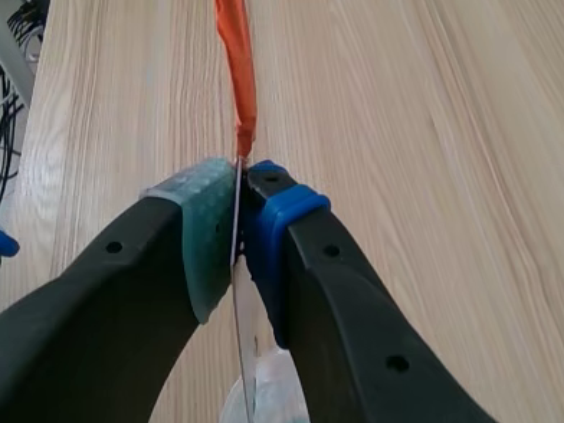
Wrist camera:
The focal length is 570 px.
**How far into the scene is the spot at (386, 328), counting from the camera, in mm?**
I'd say 73 mm.

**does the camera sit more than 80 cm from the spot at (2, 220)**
Yes.

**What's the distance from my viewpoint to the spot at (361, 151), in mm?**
459 mm, roughly.

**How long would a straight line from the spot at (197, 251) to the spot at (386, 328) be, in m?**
Close to 0.047 m.

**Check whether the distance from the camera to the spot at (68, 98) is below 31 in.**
Yes.

